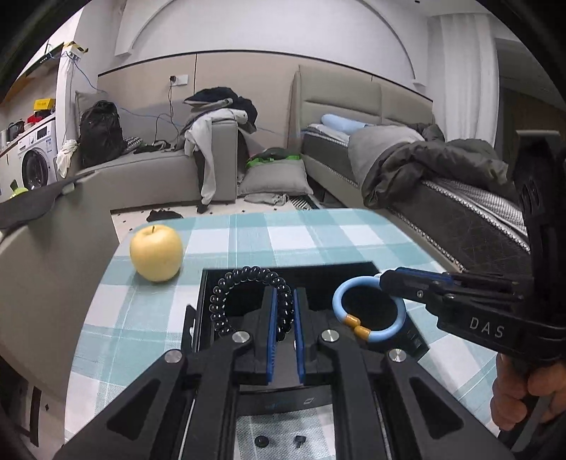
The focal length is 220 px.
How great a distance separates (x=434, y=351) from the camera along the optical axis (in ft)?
0.628

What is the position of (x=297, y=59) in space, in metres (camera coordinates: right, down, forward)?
(0.129, -1.601, 1.423)

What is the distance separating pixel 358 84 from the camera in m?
1.566

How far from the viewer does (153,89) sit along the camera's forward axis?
4.097ft

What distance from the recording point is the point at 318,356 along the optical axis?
0.239 feet

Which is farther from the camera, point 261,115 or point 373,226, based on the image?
point 261,115

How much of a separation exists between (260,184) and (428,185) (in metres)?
1.010

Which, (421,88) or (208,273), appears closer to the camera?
(208,273)

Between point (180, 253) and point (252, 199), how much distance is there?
1.141 meters

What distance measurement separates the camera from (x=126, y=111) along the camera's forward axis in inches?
45.64

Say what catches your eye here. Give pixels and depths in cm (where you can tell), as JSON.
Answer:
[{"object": "bed", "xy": [442, 198], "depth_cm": 55.2}, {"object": "black bead bracelet", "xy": [223, 292]}, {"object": "black open box", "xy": [318, 272], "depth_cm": 21.7}, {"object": "yellow apple", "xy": [156, 253], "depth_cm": 22.9}]

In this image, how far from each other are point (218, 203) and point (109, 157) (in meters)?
0.852

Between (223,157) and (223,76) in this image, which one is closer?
(223,157)

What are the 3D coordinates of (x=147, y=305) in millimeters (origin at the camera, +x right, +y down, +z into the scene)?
(-170, 81, 226)

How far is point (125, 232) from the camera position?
38.99 inches

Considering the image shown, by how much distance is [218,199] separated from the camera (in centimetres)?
126.3

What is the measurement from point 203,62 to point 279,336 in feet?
6.758

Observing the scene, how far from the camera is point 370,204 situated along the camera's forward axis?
0.774 metres
